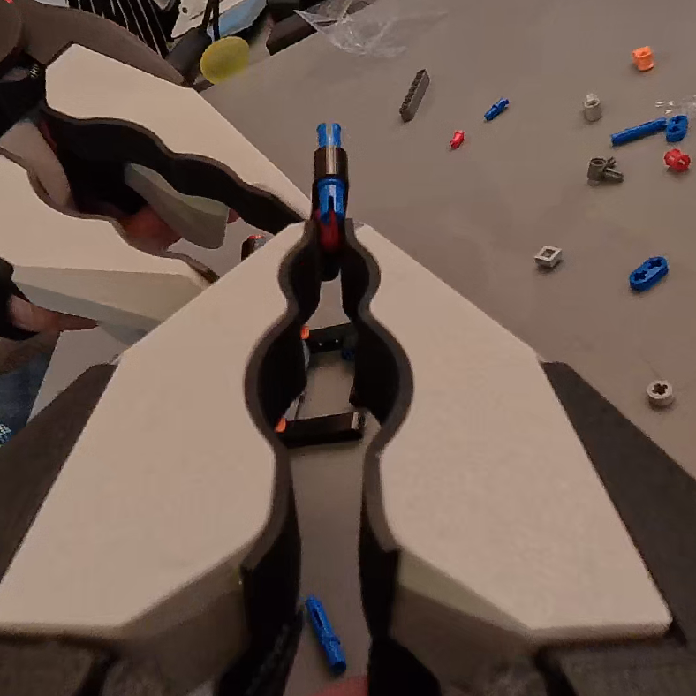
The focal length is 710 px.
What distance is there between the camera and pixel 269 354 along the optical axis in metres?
0.10

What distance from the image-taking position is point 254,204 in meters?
0.18

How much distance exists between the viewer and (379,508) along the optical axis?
0.250ft

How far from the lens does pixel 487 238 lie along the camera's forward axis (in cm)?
32.3

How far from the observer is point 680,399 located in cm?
22.3

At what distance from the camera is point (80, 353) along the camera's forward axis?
41.0cm

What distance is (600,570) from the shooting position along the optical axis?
7.1 centimetres

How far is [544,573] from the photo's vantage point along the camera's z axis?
7.1cm

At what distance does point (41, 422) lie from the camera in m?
0.09
